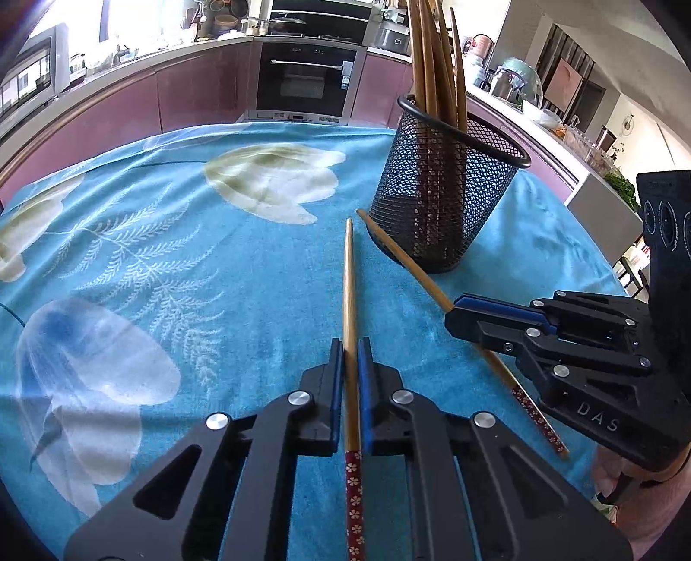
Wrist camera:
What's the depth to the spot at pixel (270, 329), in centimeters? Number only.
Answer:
13.1
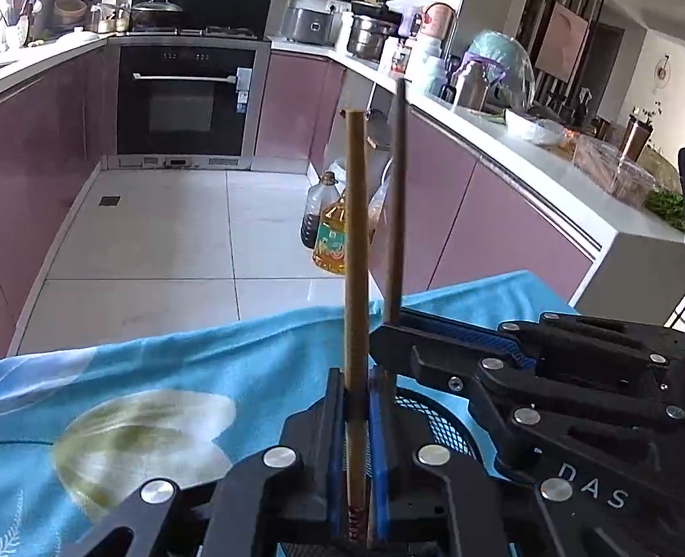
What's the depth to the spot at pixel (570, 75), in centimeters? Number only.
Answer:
302.9
